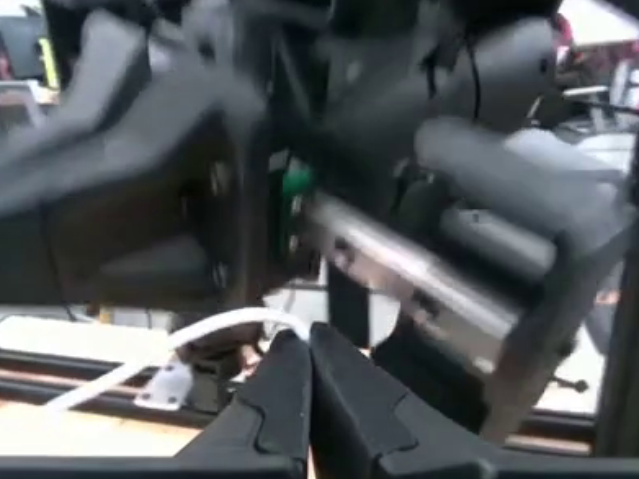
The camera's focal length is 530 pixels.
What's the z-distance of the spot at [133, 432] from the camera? Approximately 52.0 centimeters.
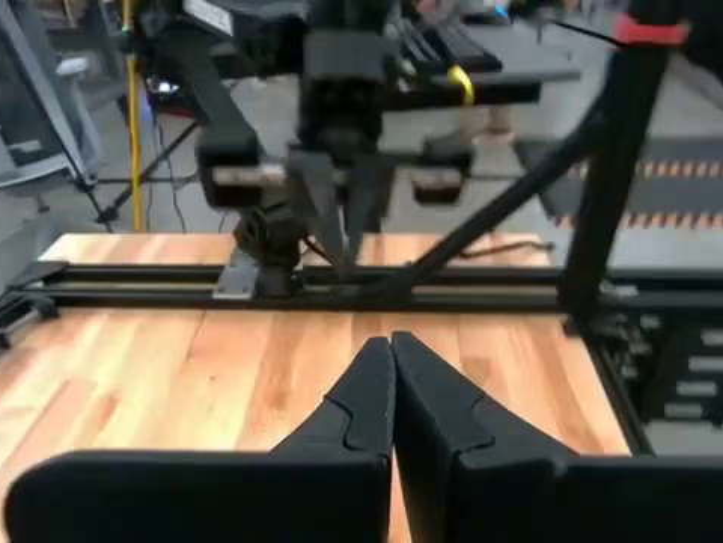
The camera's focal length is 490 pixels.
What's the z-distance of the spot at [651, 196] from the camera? Approximately 227.1 centimeters.
